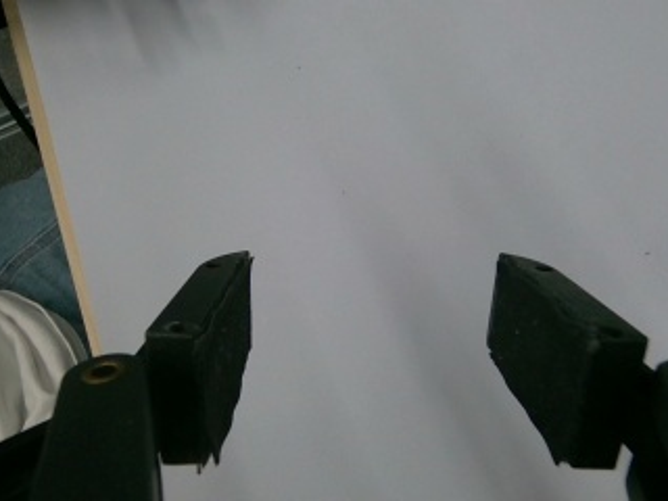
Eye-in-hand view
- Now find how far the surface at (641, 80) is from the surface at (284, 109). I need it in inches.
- 8 in
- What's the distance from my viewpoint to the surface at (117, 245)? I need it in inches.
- 11 in
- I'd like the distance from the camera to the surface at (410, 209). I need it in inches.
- 10 in
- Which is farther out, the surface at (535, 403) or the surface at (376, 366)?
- The surface at (376, 366)
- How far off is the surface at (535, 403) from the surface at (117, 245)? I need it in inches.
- 10 in
